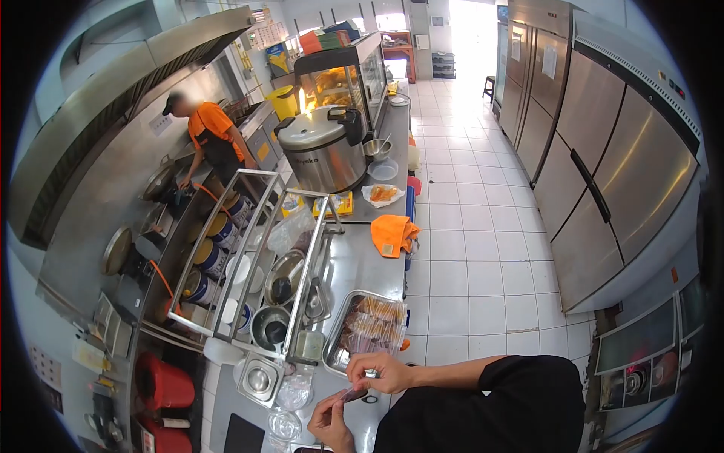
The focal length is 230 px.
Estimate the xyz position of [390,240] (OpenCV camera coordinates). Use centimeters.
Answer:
(11.5, 3.4, 90.6)

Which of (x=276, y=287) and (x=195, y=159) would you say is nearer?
(x=276, y=287)

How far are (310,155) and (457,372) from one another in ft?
3.247

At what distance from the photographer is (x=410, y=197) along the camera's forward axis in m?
1.551

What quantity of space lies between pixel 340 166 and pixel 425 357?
131.8cm

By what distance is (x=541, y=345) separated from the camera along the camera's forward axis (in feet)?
3.859

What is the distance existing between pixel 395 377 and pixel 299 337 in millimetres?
453

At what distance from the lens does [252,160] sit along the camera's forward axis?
5.278 ft

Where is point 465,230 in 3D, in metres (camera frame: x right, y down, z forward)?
(0.920, -0.019, 1.904)

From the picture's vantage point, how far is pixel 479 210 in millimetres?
2014

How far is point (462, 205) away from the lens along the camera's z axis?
203.9 centimetres

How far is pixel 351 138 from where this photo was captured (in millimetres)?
965

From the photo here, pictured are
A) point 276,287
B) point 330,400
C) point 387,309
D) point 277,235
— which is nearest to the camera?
point 330,400

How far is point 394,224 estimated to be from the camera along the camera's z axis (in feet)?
3.057

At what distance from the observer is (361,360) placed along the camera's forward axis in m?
0.368

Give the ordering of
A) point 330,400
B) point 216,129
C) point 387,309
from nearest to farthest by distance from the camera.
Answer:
point 330,400 < point 387,309 < point 216,129

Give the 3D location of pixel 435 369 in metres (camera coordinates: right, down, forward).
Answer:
(0.143, 0.266, 0.374)

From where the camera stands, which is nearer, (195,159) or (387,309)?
(387,309)

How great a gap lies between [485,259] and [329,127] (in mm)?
1522

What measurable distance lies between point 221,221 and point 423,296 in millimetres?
1952

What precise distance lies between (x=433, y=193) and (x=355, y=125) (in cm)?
144.8

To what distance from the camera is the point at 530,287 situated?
145.5 cm

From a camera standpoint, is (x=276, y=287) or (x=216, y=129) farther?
(x=216, y=129)
